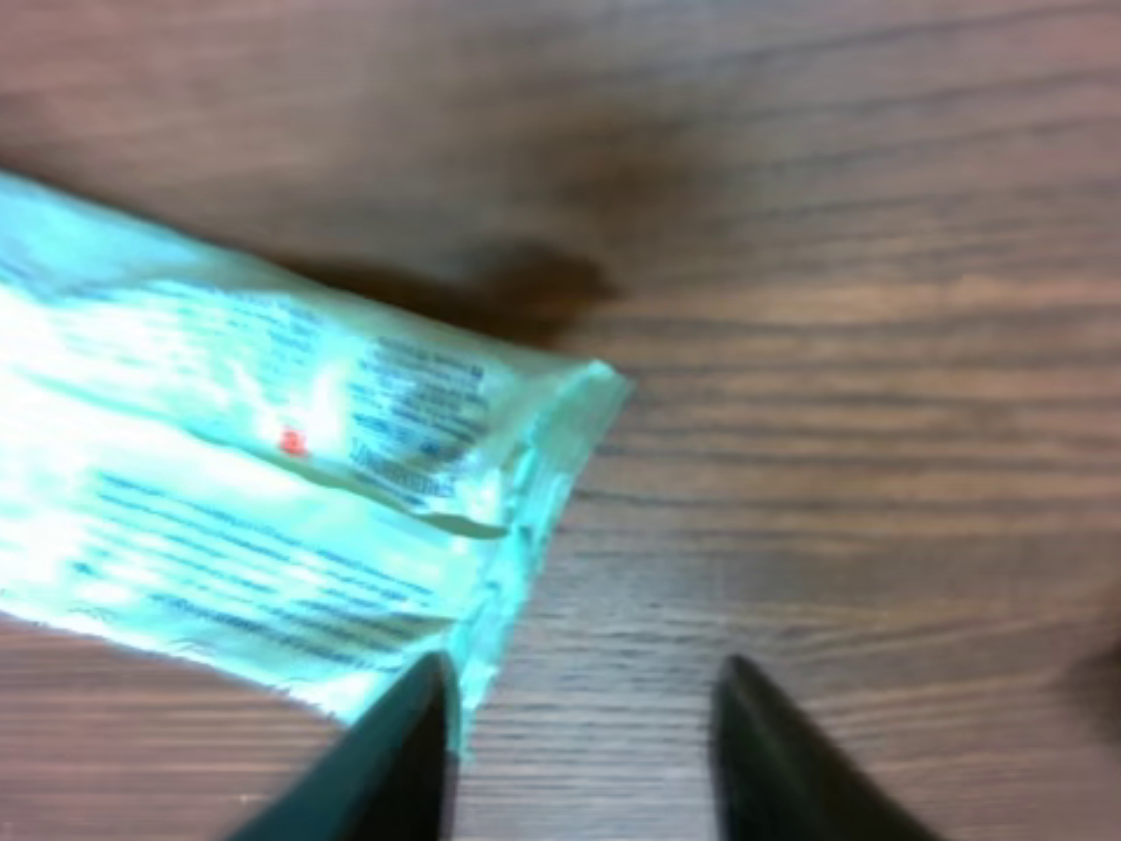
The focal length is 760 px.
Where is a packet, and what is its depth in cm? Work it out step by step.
Pixel: (206, 463)
Edges: (109, 637), (235, 253)
Size in pixels = sqrt((235 - 109)^2 + (637 - 253)^2) = 404 px
Physical size: about 7.0 cm
Depth = focal length * physical size / size in pixels = 760 * 7.0 / 404 = 13.2 cm
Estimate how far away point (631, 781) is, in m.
0.181
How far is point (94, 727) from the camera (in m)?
0.180
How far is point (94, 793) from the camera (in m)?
0.188
